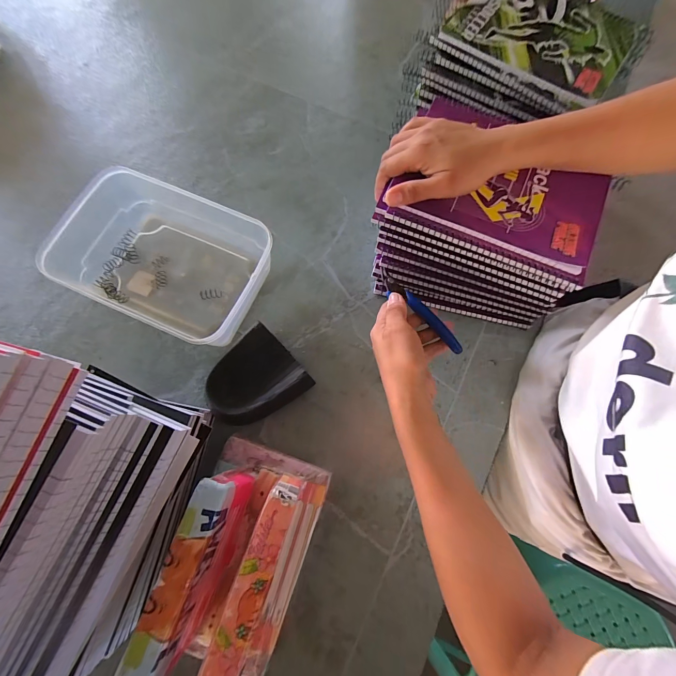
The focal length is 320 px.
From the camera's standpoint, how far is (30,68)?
550 mm

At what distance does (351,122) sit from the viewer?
493mm

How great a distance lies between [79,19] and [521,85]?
0.770 m

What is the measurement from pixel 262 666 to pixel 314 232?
0.472 meters

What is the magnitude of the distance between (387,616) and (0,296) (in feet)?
2.011

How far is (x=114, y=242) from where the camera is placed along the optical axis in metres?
0.422

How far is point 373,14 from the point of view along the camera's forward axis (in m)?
0.560

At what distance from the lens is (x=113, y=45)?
54.8cm

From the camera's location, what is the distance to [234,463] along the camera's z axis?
338 millimetres

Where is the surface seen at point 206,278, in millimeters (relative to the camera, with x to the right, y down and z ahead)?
(-171, -78, 415)

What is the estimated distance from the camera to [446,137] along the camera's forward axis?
296 mm

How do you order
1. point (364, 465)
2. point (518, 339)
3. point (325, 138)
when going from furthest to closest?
1. point (325, 138)
2. point (518, 339)
3. point (364, 465)

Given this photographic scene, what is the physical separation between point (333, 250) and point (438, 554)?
35.1cm

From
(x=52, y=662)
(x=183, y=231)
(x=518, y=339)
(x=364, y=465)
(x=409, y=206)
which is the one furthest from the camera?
(x=183, y=231)

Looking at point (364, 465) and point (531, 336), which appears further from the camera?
point (531, 336)

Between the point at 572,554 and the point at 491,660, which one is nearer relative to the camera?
the point at 491,660

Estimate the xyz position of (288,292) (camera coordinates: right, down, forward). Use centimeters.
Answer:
(-6.4, -5.9, 41.3)

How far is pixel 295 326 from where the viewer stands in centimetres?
40.2

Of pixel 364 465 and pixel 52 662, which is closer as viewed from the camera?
pixel 52 662

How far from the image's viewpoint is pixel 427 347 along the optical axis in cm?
36.0

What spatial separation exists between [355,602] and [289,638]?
72mm

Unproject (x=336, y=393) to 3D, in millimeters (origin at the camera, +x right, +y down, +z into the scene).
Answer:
(-2, 65, 375)

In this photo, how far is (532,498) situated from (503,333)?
7.39 inches
